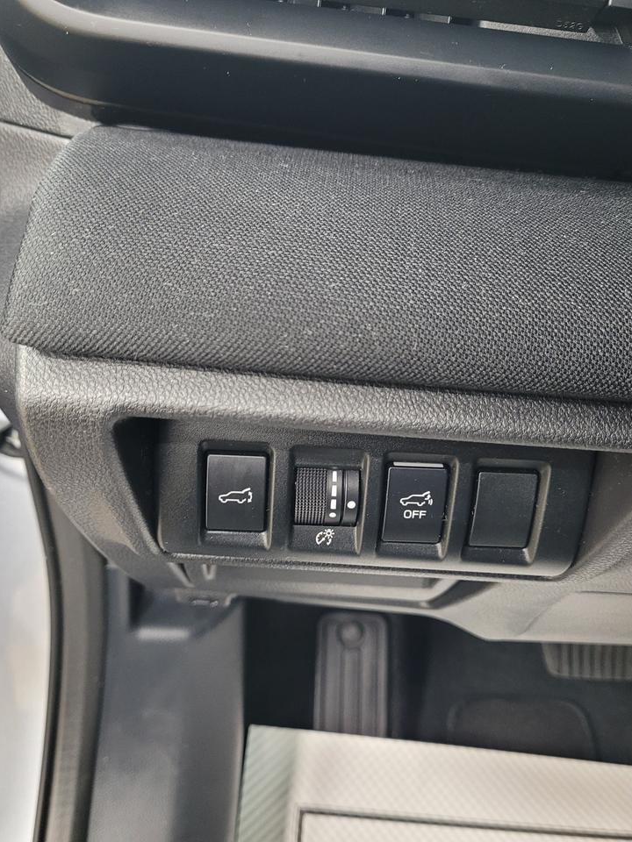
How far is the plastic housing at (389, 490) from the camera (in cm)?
32.8
